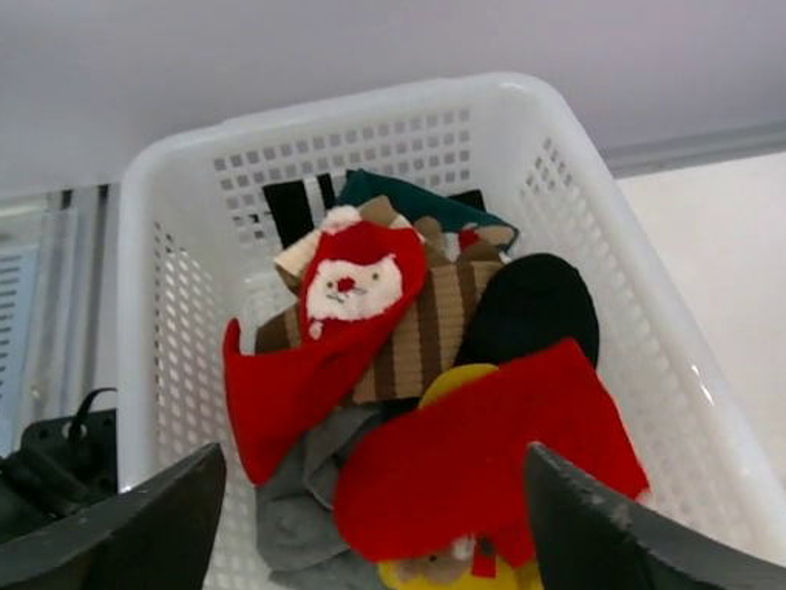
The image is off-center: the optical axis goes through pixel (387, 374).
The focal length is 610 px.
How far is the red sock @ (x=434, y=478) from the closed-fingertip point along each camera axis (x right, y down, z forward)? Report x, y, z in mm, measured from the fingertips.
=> (27, 31, 149)
